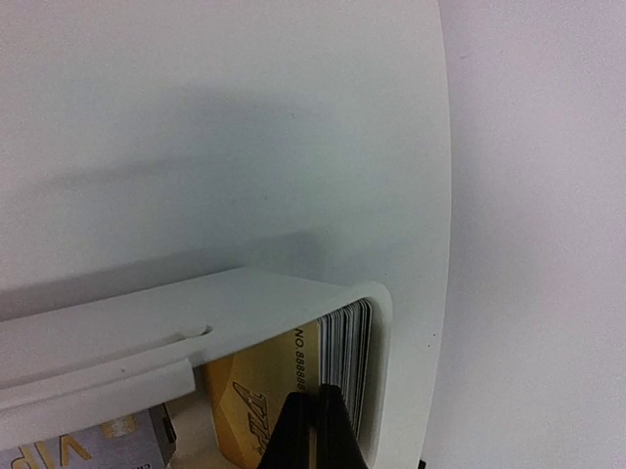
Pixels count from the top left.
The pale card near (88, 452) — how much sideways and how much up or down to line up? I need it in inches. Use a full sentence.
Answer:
The gripper is lined up with the pale card near (88, 452) once it moves 2.6 inches to the left and 0.1 inches down.
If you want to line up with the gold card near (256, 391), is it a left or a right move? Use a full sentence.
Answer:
Horizontally, the gold card near (256, 391) is offset from the gripper to the left.
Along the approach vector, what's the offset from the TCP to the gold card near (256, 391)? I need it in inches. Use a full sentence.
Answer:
The gripper's remaining advance to be level with the gold card near (256, 391) is 0.4 inches.
